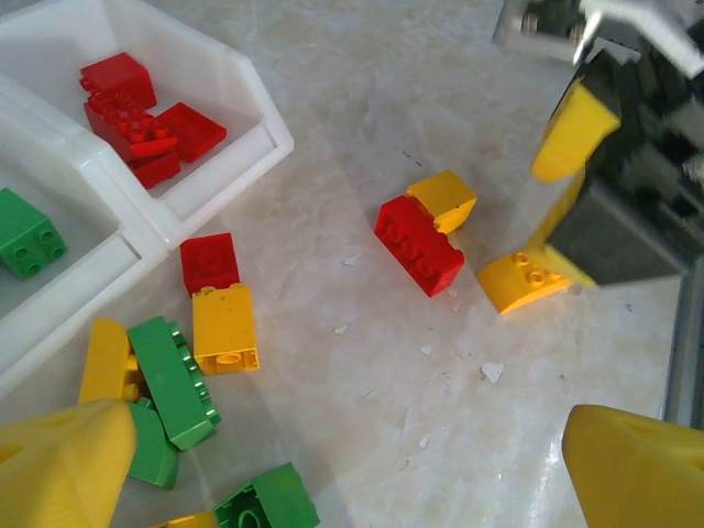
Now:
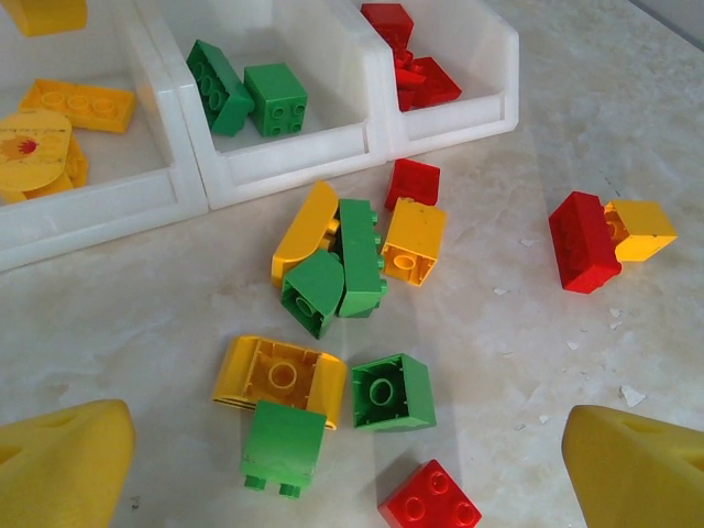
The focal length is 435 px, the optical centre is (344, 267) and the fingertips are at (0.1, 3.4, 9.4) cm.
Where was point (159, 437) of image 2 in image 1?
out of view
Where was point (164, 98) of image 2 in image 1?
out of view
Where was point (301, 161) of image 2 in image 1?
[65, 309]
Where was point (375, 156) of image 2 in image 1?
[152, 257]
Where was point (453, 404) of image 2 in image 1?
[335, 479]
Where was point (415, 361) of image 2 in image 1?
[273, 469]
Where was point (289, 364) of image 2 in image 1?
out of view
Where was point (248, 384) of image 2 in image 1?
out of view
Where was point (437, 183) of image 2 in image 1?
[232, 250]
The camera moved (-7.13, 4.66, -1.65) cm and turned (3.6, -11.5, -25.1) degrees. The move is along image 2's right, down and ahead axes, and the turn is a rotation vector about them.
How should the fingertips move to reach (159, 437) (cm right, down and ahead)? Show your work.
Match in image 1: out of view, so can't triangulate
Depth ≈ 20.4 cm
Right of the camera ≈ -8.8 cm
Down from the camera ≈ 8.1 cm
Offset = (right, down, depth) − fingertips = (-8.8, 8.1, 20.4) − (0.1, 3.4, 9.4) = (-8.9, 4.7, 11.0) cm
If I closed now, would that point be between the fingertips? no
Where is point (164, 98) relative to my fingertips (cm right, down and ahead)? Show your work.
Match in image 1: out of view, so can't triangulate
Depth ≈ 21.5 cm
Right of the camera ≈ -9.0 cm
Down from the camera ≈ -8.5 cm
Offset = (right, down, depth) − fingertips = (-9.0, -8.5, 21.5) − (0.1, 3.4, 9.4) = (-9.1, -11.9, 12.1) cm
If I closed now, would that point be between the fingertips? no
